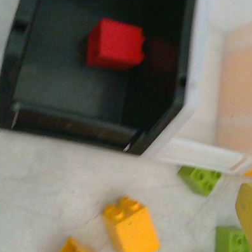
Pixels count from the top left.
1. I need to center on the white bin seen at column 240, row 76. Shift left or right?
Right
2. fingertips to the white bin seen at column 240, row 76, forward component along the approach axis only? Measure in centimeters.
About 19.0 centimeters
